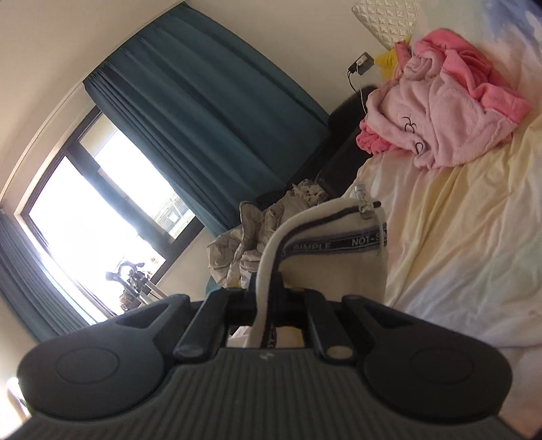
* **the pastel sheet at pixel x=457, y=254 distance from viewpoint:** 1 foot
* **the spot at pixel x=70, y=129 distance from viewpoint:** 5 feet
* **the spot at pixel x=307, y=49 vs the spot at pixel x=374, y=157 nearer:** The spot at pixel x=374, y=157
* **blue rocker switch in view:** No
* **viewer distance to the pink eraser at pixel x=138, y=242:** No pink eraser visible
